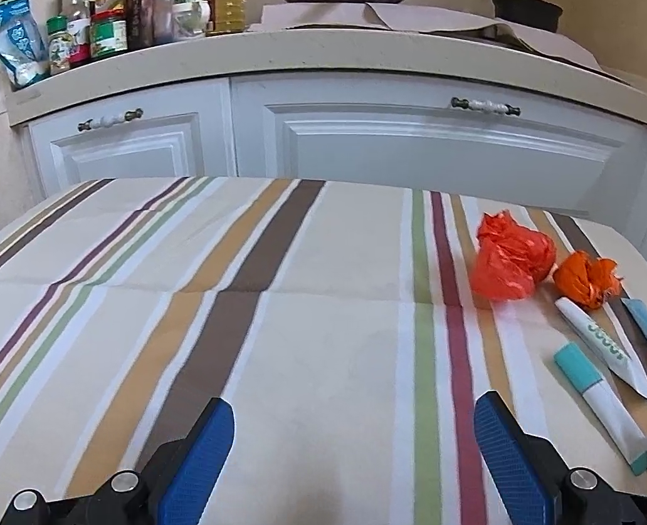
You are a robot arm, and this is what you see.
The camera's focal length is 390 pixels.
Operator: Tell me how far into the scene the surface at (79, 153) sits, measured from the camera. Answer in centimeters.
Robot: It's roughly 54.3 centimeters from the lens.
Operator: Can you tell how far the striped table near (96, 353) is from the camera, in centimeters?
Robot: Roughly 20.4 centimeters.
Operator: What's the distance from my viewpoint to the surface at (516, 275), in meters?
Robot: 0.212 meters or so.
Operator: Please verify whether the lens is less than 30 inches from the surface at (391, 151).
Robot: Yes
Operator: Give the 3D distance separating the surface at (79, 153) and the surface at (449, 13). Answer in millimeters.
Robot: roughly 670 millimeters
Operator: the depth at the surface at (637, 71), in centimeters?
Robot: I'd say 63.2 centimeters.
